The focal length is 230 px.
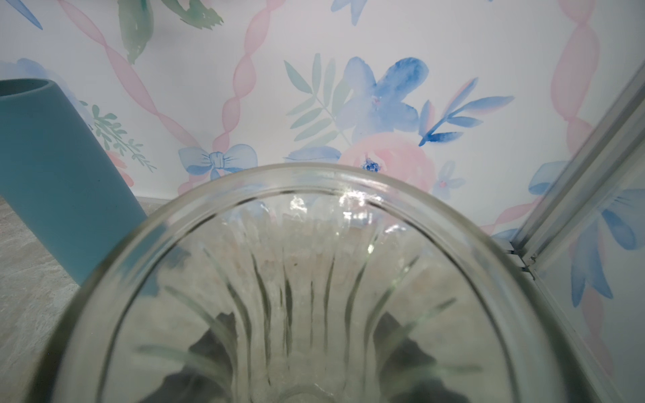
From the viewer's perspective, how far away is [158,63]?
1.028 ft

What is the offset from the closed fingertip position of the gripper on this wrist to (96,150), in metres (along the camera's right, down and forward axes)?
(-0.212, -0.099, 0.137)

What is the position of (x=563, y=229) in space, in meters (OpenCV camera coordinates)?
(0.351, 0.036, 0.306)

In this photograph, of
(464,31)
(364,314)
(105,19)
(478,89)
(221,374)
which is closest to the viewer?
(221,374)

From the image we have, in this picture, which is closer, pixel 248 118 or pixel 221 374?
pixel 221 374

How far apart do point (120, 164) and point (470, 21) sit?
0.564 metres

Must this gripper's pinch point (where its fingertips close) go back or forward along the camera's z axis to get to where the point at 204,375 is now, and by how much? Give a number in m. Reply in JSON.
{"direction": "back", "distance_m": 0.019}

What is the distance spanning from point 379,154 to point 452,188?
0.403 ft

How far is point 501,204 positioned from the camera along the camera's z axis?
338 mm

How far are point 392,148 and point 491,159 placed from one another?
0.424 ft

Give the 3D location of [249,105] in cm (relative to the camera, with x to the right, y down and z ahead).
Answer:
(-8.0, -12.8, 32.5)

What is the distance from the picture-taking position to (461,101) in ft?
0.899

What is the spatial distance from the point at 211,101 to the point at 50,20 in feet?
0.747

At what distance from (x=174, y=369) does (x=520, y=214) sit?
1.500 ft

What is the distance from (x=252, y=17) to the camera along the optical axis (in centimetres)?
26.5

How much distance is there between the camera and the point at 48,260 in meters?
0.329

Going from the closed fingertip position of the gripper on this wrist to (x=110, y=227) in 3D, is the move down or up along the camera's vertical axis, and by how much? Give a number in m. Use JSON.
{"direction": "up", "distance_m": 0.023}

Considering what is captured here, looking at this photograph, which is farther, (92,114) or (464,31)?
(92,114)

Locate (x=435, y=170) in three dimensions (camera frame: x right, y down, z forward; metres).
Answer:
(0.189, -0.042, 0.328)

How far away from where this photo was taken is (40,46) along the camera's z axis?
327mm

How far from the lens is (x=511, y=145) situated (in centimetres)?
29.1

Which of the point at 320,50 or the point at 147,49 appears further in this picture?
the point at 147,49

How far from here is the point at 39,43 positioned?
0.325 metres

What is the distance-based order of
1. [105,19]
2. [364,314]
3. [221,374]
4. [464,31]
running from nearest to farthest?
1. [221,374]
2. [364,314]
3. [464,31]
4. [105,19]

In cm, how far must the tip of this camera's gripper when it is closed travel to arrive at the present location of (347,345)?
5.8

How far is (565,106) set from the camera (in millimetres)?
257

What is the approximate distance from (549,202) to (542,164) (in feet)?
0.180
